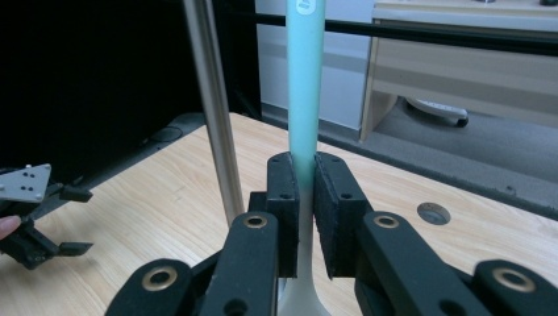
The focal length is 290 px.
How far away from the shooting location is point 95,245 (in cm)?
44.8

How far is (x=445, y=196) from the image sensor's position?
491 mm

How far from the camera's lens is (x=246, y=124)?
2.420 ft

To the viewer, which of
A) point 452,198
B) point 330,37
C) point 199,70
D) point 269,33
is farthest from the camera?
point 269,33

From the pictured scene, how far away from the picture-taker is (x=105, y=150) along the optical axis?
1499 millimetres

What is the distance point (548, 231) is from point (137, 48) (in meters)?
1.670

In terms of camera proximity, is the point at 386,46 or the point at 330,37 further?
the point at 330,37

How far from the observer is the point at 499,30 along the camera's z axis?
1.039 metres

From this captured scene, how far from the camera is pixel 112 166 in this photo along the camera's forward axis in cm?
155.9

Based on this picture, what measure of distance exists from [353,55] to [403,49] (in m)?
0.243

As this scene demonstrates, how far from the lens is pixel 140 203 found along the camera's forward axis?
51.9cm

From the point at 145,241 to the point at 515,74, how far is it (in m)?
1.436

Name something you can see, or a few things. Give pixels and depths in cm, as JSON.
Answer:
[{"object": "teal handle", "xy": [304, 86], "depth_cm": 8.6}, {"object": "pole", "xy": [212, 105], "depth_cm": 20.6}]

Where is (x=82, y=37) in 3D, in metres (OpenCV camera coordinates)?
(-0.853, -0.522, 1.233)

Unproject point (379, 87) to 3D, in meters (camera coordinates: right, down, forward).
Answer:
(0.536, -0.371, 1.512)

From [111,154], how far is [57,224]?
3.860ft

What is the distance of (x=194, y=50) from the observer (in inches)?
7.18

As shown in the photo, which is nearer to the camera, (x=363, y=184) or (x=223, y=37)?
(x=363, y=184)
